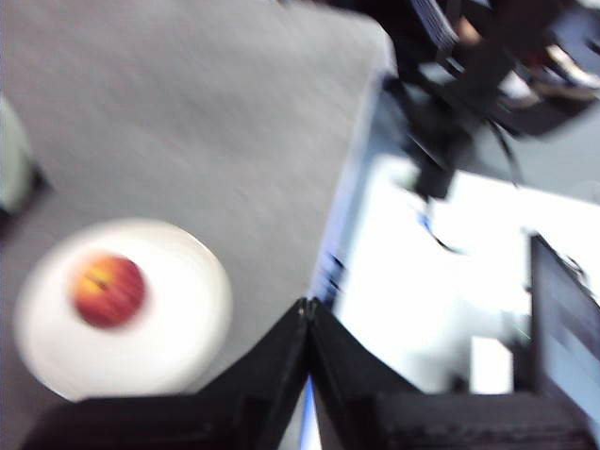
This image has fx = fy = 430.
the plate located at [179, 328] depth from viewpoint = 45.5cm
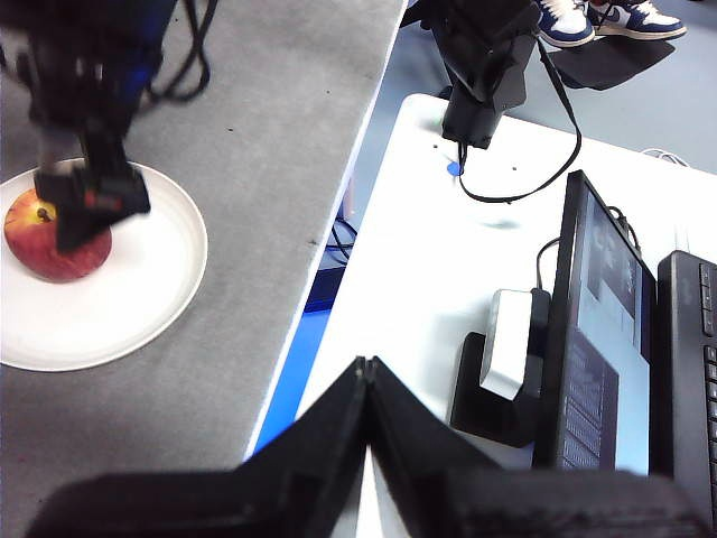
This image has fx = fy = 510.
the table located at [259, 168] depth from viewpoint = 52.1cm
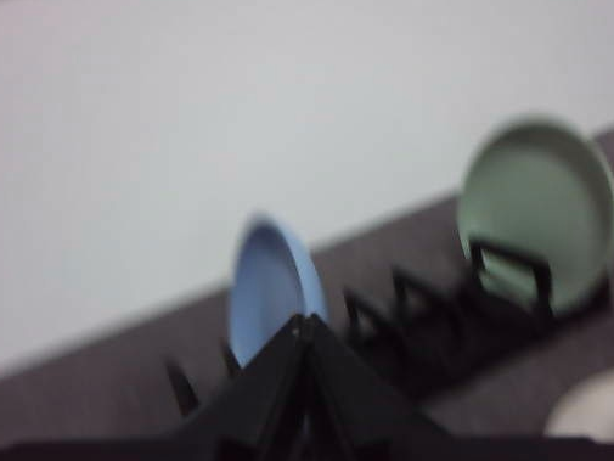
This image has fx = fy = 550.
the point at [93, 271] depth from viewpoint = 74.7cm
